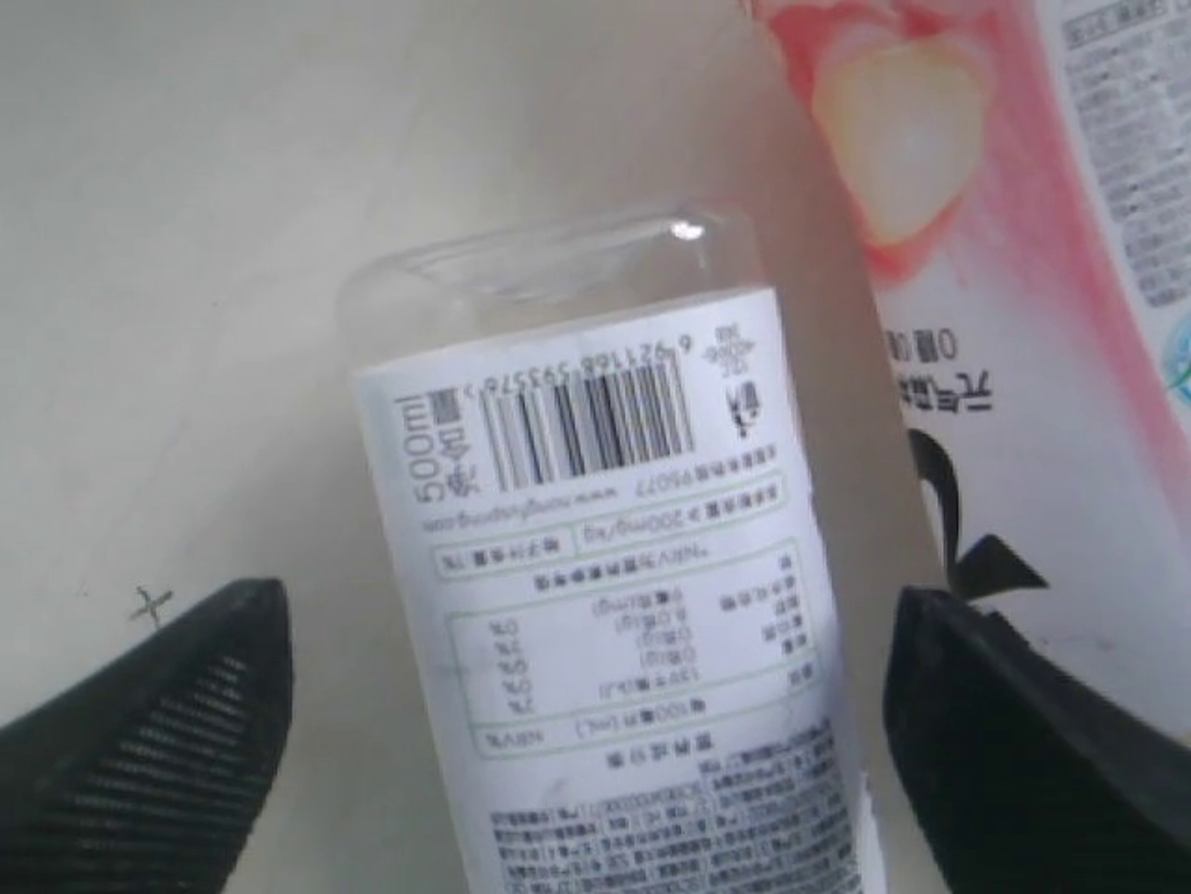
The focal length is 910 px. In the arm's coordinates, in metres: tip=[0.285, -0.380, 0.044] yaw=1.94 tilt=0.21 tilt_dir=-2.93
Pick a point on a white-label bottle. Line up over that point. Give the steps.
White-label bottle: at (633, 617)
Spot straight below the gripper: (604, 649)
Error right in the picture ~ 0.003 m
Error up in the picture ~ 0.005 m
Picture right, in the arm's axes = (cos(yaw), sin(yaw)) = (cos(1.94), sin(1.94)) = (-0.361, 0.933)
Picture up, in the arm's axes = (-sin(yaw), cos(yaw)) = (-0.933, -0.361)
Move = error right * picture right + error up * picture up = 0.003 * (-0.361, 0.933) + 0.005 * (-0.933, -0.361) = (-0.006, 0.001) m
Target = tip + move = (0.285, -0.380) + (-0.006, 0.001) = (0.279, -0.379) m
Length of the move = sqrt((-0.006)**2 + 0.001**2) = 0.006 m
Lined up already (within 0.02 m)? 0.006 < 0.02, so yes
